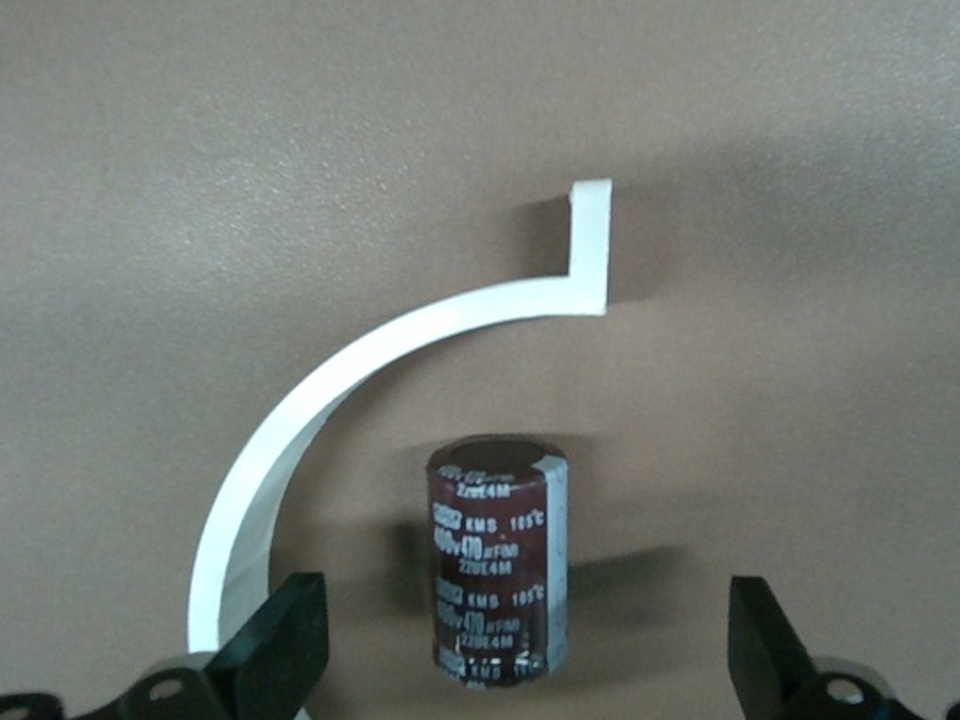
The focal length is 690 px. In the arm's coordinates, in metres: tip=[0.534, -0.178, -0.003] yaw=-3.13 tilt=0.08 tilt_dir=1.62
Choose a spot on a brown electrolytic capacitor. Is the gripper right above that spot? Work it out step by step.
Brown electrolytic capacitor: pixel (502, 560)
Going straight down, the gripper lands at: (527, 613)
Gap right in the image ≈ -0.003 m
Gap up in the image ≈ 0.026 m
Image right, in the arm's axes = (cos(yaw), sin(yaw)) = (cos(-3.13), sin(-3.13)) = (-1.000, -0.012)
Image up, in the arm's axes = (-sin(yaw), cos(yaw)) = (0.012, -1.000)
Move = gap right × image right + gap up × image up = -0.003 × (-1.000, -0.012) + 0.026 × (0.012, -1.000) = (0.003, -0.026) m
New position = tip + move = (0.534, -0.178) + (0.003, -0.026) = (0.537, -0.204) m
Length of the move = √(0.003² + (-0.026)²) = 0.026 m
Lined up (within 0.02 m)? 0.026 ≥ 0.02, so no
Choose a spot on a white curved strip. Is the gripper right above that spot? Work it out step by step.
White curved strip: pixel (311, 426)
Going straight down, the gripper lands at: (527, 613)
Gap right in the image ≈ -0.041 m
Gap up in the image ≈ 0.052 m
Image right, in the arm's axes = (cos(yaw), sin(yaw)) = (cos(-3.13), sin(-3.13)) = (-1.000, -0.012)
Image up, in the arm's axes = (-sin(yaw), cos(yaw)) = (0.012, -1.000)
Move = gap right × image right + gap up × image up = -0.041 × (-1.000, -0.012) + 0.052 × (0.012, -1.000) = (0.042, -0.052) m
New position = tip + move = (0.534, -0.178) + (0.042, -0.052) = (0.576, -0.230) m
Length of the move = √(0.042² + (-0.052)²) = 0.067 m
Lined up (within 0.02 m)? 0.067 ≥ 0.02, so no
